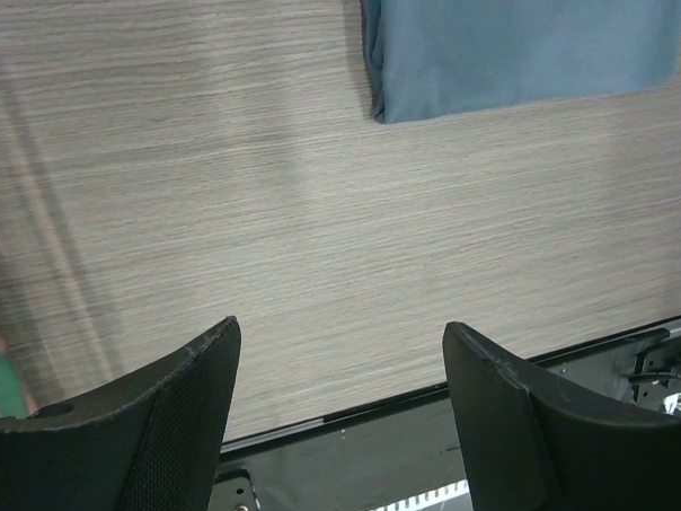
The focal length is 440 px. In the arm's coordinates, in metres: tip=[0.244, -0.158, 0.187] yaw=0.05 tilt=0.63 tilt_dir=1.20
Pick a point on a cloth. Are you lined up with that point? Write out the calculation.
Cloth: at (442, 56)
Spot straight below the gripper: (275, 224)
Gap right in the picture ≈ 0.117 m
Gap up in the picture ≈ 0.111 m
Picture right, in the arm's axes = (cos(yaw), sin(yaw)) = (cos(0.05), sin(0.05)) = (0.999, 0.050)
Picture up, in the arm's axes = (-sin(yaw), cos(yaw)) = (-0.050, 0.999)
Move = gap right · picture right + gap up · picture up = 0.117 · (0.999, 0.050) + 0.111 · (-0.050, 0.999) = (0.111, 0.117) m
Goal = tip + move = (0.244, -0.158) + (0.111, 0.117) = (0.355, -0.041) m
Length of the move = √(0.111² + 0.117²) = 0.161 m
Lined up (within 0.02 m)? 0.161 ≥ 0.02, so no
